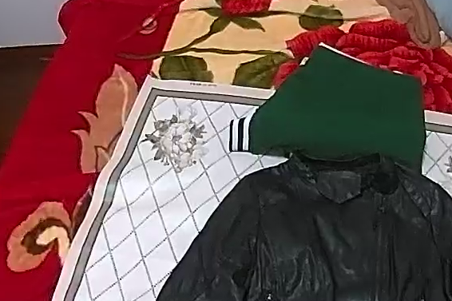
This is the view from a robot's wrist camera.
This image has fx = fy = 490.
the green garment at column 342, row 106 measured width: 27.3 centimetres.
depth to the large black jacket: 66.4 centimetres.
